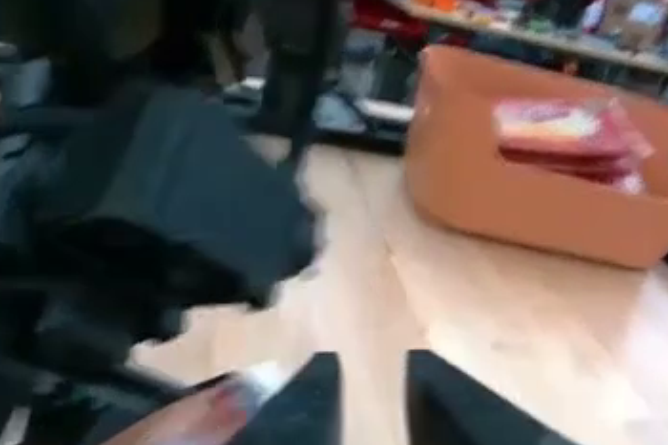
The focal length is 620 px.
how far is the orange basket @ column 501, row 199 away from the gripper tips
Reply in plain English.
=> Distance from the fingertips to the orange basket @ column 501, row 199: 16.8 inches.
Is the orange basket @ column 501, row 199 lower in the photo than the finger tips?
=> No.
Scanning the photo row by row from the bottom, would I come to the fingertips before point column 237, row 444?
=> No.
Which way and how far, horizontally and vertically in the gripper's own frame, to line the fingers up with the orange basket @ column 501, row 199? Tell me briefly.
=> You'd move 5.7 inches to the right and 2.7 inches down.
